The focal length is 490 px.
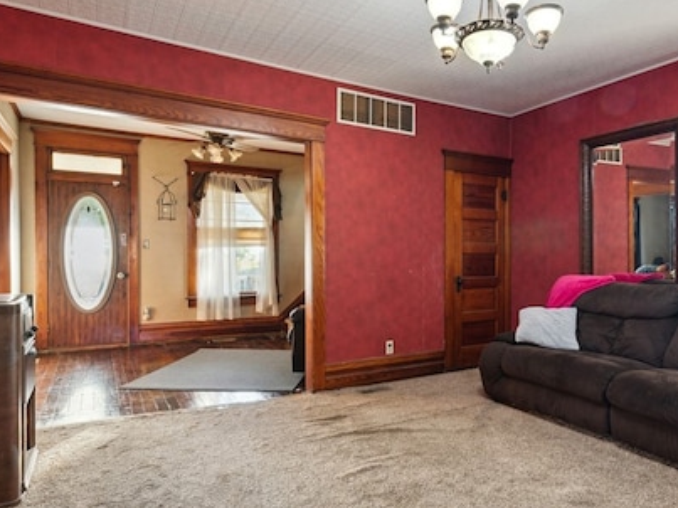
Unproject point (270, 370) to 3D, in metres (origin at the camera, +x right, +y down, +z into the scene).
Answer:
(-0.70, 1.24, 5.43)

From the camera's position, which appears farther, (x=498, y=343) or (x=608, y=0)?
(x=498, y=343)

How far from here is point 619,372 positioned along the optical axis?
3.00 metres

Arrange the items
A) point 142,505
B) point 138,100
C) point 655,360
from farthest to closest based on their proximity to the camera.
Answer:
point 138,100 → point 655,360 → point 142,505

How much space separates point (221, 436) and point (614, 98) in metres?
4.34

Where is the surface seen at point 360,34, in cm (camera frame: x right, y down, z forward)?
(17, -161, 361)

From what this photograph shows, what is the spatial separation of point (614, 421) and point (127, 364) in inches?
198

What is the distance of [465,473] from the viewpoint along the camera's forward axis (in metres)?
2.69

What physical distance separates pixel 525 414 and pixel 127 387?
357 centimetres

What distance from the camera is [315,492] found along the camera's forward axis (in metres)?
2.60

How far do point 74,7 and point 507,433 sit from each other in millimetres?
4029

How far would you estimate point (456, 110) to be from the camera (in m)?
5.22

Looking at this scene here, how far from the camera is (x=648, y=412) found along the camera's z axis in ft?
8.81

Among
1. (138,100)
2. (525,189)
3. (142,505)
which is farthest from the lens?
(525,189)

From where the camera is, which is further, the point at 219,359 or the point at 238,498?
the point at 219,359

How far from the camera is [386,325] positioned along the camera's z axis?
16.0ft

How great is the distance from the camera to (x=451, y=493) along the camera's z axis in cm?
247

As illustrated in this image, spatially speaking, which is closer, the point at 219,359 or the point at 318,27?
the point at 318,27

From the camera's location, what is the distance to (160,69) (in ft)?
12.9

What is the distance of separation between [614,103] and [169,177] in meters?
5.69

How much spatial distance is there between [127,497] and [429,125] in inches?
159

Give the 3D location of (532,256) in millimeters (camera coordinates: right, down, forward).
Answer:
(2150, 28, 5231)

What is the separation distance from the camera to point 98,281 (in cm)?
689
